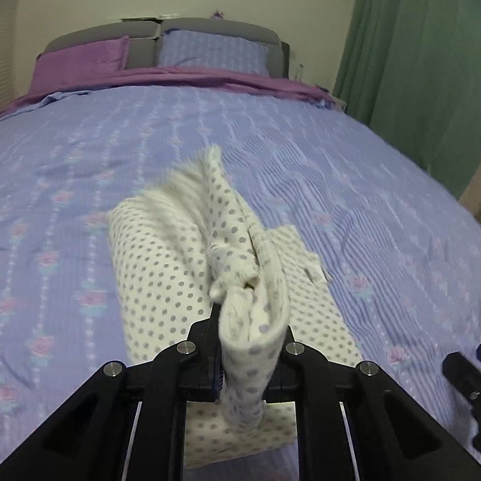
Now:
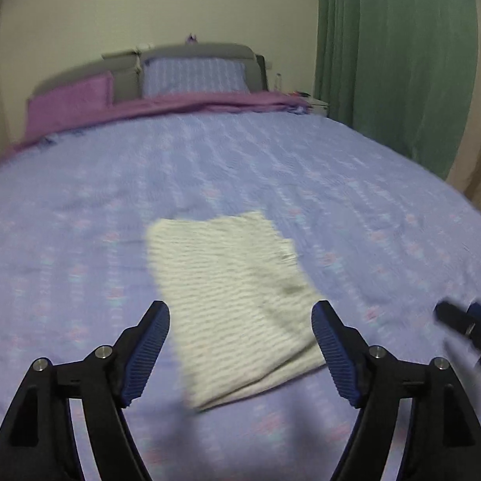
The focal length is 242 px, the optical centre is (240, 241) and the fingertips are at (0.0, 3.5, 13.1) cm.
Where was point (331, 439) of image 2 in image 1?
out of view
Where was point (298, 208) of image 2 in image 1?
[327, 214]
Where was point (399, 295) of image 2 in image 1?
[423, 334]
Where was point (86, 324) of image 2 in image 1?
[54, 334]
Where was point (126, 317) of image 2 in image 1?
[101, 335]
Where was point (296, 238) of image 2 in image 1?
[323, 252]
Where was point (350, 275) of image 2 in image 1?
[379, 306]
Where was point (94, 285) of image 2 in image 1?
[69, 282]
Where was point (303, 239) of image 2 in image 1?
[331, 254]
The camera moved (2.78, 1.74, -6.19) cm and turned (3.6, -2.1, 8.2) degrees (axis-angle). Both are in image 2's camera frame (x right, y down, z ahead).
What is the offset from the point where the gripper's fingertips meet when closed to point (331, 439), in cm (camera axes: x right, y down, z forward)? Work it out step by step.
Match in image 1: out of view, so can't triangulate
Estimated depth ≈ 14.0 cm
Right of the camera ≈ 7.6 cm
Down from the camera ≈ 16.5 cm
From the fingertips = (right, down, depth) − fingertips = (7.6, 16.5, 14.0) − (0.0, 3.5, 13.1) = (7.6, 13.0, 0.9) cm
Between the fingers? no
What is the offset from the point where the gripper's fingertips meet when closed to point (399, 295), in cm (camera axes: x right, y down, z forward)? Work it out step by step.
Match in image 1: (423, 334)
Lens distortion: too large to triangulate
Estimated depth ≈ 23.8 cm
Right of the camera ≈ 18.9 cm
Down from the camera ≈ 6.4 cm
From the fingertips = (right, down, depth) − fingertips = (18.9, 6.4, 23.8) − (0.0, 3.5, 13.1) = (18.9, 2.9, 10.7) cm
Between the fingers? no
